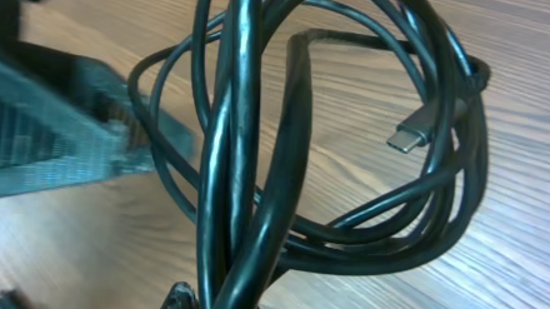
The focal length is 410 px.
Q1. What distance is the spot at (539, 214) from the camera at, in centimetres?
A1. ~37.0cm

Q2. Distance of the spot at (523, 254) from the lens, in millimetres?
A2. ~365mm

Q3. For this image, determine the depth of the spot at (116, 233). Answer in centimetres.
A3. ~48.9cm

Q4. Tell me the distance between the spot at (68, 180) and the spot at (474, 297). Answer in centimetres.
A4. ~35.4cm

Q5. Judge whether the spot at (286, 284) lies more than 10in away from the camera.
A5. Yes

